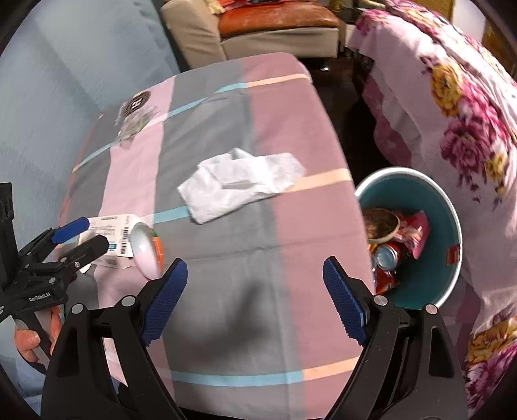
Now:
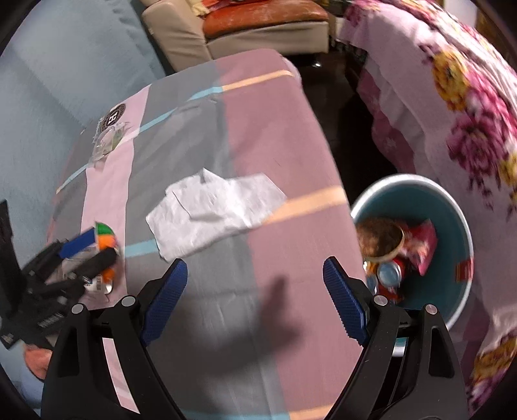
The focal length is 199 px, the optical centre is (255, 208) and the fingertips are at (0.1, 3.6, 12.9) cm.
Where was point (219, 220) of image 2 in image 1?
[250, 187]
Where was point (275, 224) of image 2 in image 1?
[295, 193]
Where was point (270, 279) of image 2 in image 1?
[292, 239]
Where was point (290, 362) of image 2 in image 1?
[307, 318]
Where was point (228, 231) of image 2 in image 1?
[258, 196]
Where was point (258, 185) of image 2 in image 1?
[284, 160]
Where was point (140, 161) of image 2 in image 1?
[170, 141]
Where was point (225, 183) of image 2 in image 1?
[255, 158]
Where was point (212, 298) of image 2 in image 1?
[239, 254]
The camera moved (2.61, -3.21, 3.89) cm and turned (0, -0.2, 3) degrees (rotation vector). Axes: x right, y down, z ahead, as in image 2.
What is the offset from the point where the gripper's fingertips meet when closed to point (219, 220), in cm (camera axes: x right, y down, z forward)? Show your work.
Same point in image 1: (250, 187)
Lens distortion: small
Corrected for the turn = (250, 187) rotated by (0, 0.2, -3) degrees = (250, 187)
Disparity in y = 187 - 220 = -33 px
Pixels from centre = 187 - 208 = -21 px
Depth = (focal length * move down - pixels from centre * move ahead) / disparity = (199 * (-3.21) - (-21) * 3.89) / (-33) = (-638.79 - (-81.69)) / (-33) = -557.1 / (-33) = 16.9 cm
Right of the camera = (x - centre x) * depth / focal length = (219 - 255) * 16.9 / 199 = -3.1 cm
Down from the camera = (y - centre y) * depth / focal length = (220 - 208) * 16.9 / 199 = 1.0 cm
Offset = (right, down, depth) - fingertips = (-3.1, 1.0, 16.9) - (0.1, 3.6, 12.9) = (-3.2, -2.6, 4.0) cm
Between the fingers? no
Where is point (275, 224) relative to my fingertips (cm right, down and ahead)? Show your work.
Same point in image 1: (295, 193)
Lens distortion: small
Corrected for the turn = (295, 193) rotated by (0, 0.2, -3) degrees = (295, 191)
Disparity in y = 191 - 224 = -33 px
Pixels from centre = 191 - 208 = -17 px
Depth = (focal length * move down - pixels from centre * move ahead) / disparity = (199 * (-3.21) - (-17) * 3.89) / (-33) = (-638.79 - (-66.13)) / (-33) = -572.66 / (-33) = 17.4 cm
Right of the camera = (x - centre x) * depth / focal length = (275 - 255) * 17.4 / 199 = 1.7 cm
Down from the camera = (y - centre y) * depth / focal length = (224 - 208) * 17.4 / 199 = 1.4 cm
Offset = (right, down, depth) - fingertips = (1.7, 1.4, 17.4) - (0.1, 3.6, 12.9) = (1.6, -2.2, 4.5) cm
Between the fingers? no
